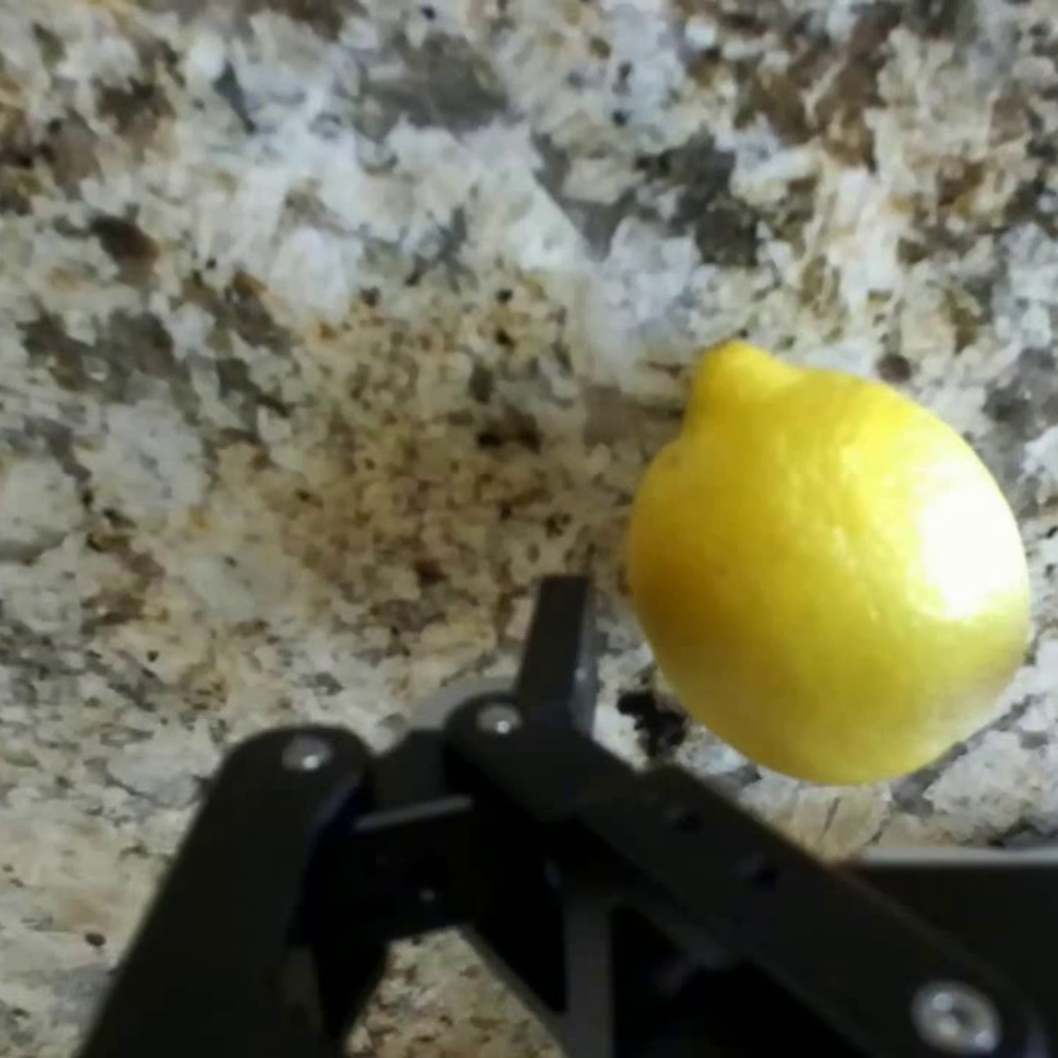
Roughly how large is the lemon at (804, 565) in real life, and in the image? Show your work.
Actual span ~ 5.9 cm
Edge pixels: (641, 485), (1015, 670)
Span in pixels = sqrt((1015 - 641)**2 + (670 - 485)**2) = 417 px
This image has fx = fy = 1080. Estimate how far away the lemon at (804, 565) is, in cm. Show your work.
Depth = focal length * actual span / span in pixels = 1080 * 5.9 / 417 = 15.3 cm
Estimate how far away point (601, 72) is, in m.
0.156
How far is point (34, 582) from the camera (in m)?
0.193
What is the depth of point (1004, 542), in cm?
15.0
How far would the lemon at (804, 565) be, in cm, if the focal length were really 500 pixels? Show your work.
Depth = focal length * actual span / span in pixels = 500 * 5.9 / 417 = 7.1 cm
